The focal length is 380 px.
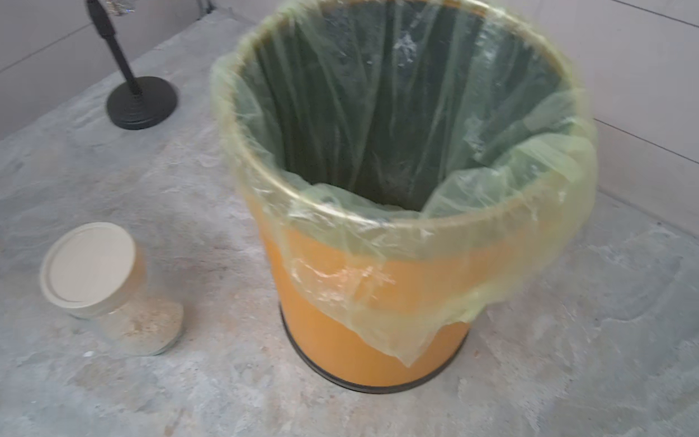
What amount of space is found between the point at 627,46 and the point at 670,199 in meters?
0.210

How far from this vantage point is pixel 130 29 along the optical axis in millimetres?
776

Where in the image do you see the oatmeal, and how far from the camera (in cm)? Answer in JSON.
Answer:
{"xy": [150, 319], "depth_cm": 36.6}

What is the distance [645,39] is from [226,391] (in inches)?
23.62

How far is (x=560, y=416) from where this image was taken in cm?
37.6

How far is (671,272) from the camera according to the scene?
1.566ft

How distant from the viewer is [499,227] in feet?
0.613

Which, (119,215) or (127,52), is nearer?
(119,215)

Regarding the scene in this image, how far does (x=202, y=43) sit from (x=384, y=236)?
2.580ft

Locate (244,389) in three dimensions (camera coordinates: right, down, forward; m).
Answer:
(-0.116, 0.177, 0.395)

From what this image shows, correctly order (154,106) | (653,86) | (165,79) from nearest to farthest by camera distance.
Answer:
(653,86) → (154,106) → (165,79)

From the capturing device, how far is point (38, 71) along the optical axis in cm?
73.0

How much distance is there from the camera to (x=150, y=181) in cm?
58.5

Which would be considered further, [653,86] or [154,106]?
[154,106]

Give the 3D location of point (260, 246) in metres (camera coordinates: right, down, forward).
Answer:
(-0.121, 0.038, 0.509)

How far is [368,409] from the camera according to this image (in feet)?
1.249

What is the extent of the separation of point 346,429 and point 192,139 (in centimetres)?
49.3

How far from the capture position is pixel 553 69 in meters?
0.259
